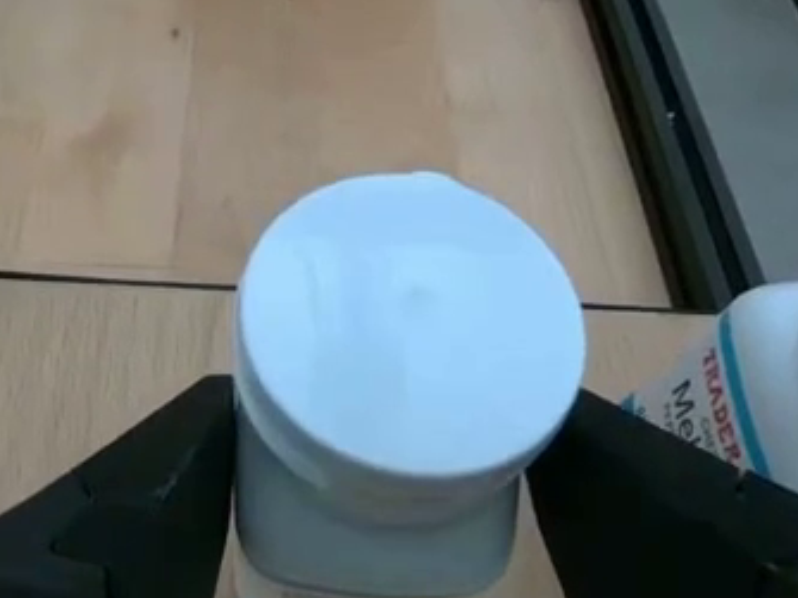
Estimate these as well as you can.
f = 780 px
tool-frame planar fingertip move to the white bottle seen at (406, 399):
right by 0.0 cm and up by 1.6 cm
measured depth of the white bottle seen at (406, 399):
7.8 cm
